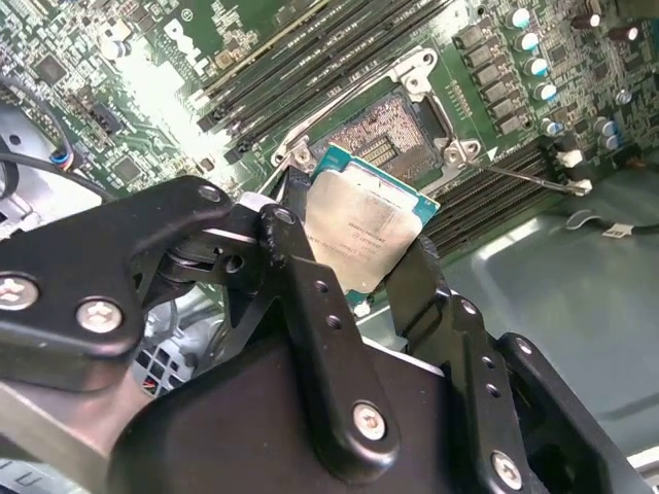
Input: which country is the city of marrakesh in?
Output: marrakesh is in morocco.
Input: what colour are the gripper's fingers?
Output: black
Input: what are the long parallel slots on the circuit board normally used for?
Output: they're normally used for plugging in memory modules.
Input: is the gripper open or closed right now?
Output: closed around something
Input: Can you measure pixel (577, 273) to the open socket @ (396, 129) in inches?
Output: Around 4.8 inches.
